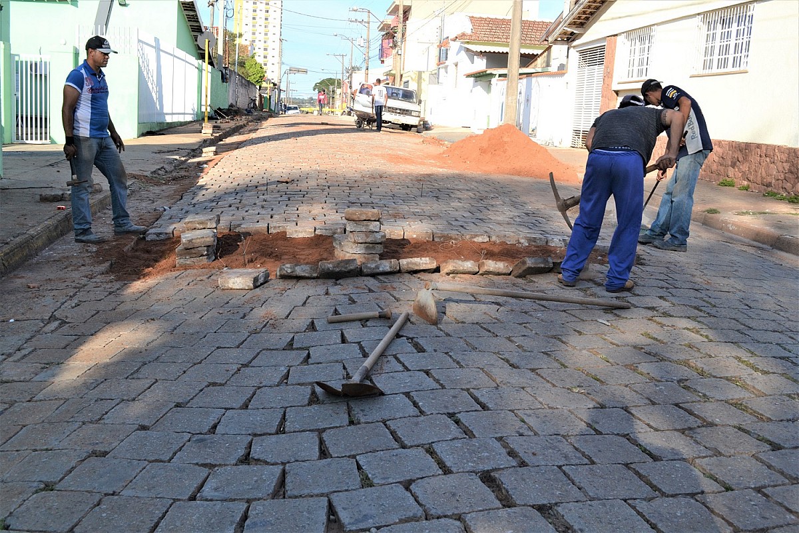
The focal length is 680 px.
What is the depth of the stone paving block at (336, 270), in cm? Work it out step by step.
Opposite edges: (317, 270), (359, 268)
Physical span ~ 30.2 cm
Span in the image = sqrt((359 - 317)**2 + (270 - 268)**2) = 42 px
Distance from the camera = focal length * physical span / span in the image = 680 * 30.2 / 42 = 489.0 cm
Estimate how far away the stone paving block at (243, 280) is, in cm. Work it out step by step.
Opposite edges: (217, 279), (268, 278)
Physical span ~ 34.9 cm
Span in the image = sqrt((268 - 217)**2 + (279 - 278)**2) = 51 px
Distance from the camera = focal length * physical span / span in the image = 680 * 34.9 / 51 = 465.3 cm
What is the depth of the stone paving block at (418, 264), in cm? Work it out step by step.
Opposite edges: (399, 265), (437, 264)
Physical span ~ 28.0 cm
Span in the image = sqrt((437 - 399)**2 + (265 - 264)**2) = 38 px
Distance from the camera = focal length * physical span / span in the image = 680 * 28.0 / 38 = 501.1 cm
